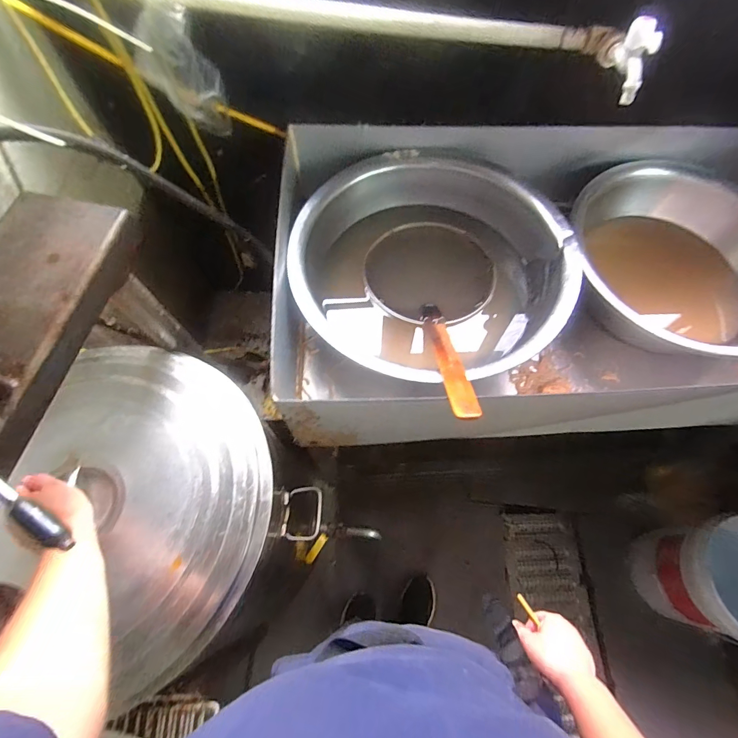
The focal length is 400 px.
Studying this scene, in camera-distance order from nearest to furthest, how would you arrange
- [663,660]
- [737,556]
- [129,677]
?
[129,677] < [737,556] < [663,660]

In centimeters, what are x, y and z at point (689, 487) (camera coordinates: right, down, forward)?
(106.0, 39.1, 125.2)

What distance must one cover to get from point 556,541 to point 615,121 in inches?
49.12

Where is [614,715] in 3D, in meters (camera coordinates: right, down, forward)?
(0.249, 0.351, 0.381)

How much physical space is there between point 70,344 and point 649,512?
170.7 centimetres

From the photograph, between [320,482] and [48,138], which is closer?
[48,138]

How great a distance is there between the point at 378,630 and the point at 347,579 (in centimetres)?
93.0

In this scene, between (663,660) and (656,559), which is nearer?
(656,559)

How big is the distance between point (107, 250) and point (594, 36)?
0.776 m

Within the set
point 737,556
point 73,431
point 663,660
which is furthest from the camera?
point 663,660

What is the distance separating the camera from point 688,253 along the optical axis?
924mm

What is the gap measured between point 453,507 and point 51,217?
1343mm

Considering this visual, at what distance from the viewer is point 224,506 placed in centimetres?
58.5

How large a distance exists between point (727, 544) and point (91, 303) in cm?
164.7

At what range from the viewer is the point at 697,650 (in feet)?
4.078

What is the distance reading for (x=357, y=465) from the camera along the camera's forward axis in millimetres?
1478

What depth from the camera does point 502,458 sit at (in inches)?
55.57

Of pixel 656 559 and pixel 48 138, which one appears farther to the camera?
pixel 656 559

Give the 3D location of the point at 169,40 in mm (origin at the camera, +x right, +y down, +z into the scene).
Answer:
(-296, -490, 622)

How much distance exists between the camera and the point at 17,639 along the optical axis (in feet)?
1.252

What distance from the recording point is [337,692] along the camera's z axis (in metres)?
0.273

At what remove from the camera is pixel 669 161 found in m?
0.908

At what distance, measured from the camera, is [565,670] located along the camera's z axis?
44.7 cm
